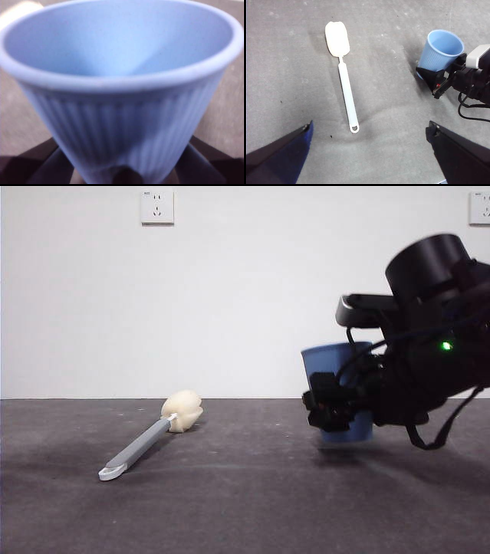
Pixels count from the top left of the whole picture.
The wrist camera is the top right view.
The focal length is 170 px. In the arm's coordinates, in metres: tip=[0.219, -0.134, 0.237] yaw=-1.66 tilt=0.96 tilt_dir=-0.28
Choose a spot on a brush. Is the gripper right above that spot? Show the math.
Brush: at (345, 90)
Spot straight below the gripper: (339, 174)
Gap right in the picture ≈ -0.005 m (as if seen from straight overhead; perspective puts the point's pixel right of the landing spot)
Gap up in the picture ≈ 0.164 m
Picture right, in the arm's axes = (cos(yaw), sin(yaw)) = (cos(-1.66), sin(-1.66)) = (-0.089, -0.996)
Picture up, in the arm's axes = (-sin(yaw), cos(yaw)) = (0.996, -0.089)
Move = gap right * picture right + gap up * picture up = -0.005 * (-0.089, -0.996) + 0.164 * (0.996, -0.089) = (0.164, -0.010) m
Goal = tip + move = (0.219, -0.134) + (0.164, -0.010) = (0.383, -0.144) m
Distance to move = sqrt(0.164^2 + (-0.010)^2) = 0.164 m
Lined up (within 0.02 m)? 0.164 >= 0.02, so no
